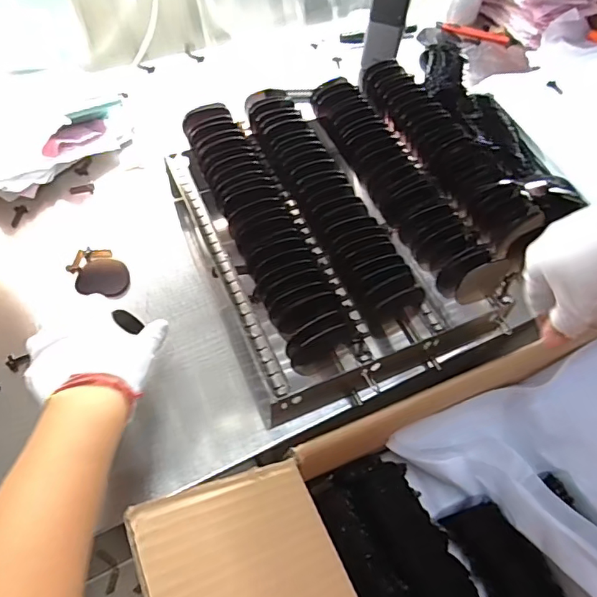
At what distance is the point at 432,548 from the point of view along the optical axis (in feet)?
1.551

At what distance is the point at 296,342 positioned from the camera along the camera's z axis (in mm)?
367

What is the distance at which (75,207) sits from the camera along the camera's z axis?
2.010 ft

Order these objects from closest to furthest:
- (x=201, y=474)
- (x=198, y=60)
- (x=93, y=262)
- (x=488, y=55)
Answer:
(x=201, y=474) → (x=93, y=262) → (x=198, y=60) → (x=488, y=55)

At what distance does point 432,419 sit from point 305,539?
0.992 ft

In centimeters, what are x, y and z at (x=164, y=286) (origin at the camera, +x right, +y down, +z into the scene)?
(-14.0, -1.3, 50.7)

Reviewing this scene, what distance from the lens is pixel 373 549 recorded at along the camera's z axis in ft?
1.511

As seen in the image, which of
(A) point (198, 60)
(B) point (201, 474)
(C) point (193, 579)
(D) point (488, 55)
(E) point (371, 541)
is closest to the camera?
(C) point (193, 579)

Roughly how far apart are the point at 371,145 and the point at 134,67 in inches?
16.78

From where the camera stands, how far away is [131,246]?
0.542 m

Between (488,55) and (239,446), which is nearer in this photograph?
(239,446)

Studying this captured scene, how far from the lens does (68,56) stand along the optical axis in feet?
2.393

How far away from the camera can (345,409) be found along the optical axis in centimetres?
45.4

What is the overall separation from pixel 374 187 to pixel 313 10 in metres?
0.556

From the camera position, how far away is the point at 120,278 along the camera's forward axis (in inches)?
19.98

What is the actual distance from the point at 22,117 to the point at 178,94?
206 mm

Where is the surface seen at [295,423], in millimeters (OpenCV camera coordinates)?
(-3, 112, 436)

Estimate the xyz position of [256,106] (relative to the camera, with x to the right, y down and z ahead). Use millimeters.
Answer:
(-44, -203, 512)

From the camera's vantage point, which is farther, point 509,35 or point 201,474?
point 509,35

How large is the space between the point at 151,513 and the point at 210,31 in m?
0.740

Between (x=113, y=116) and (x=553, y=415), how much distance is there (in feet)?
2.144

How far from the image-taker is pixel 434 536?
0.477m
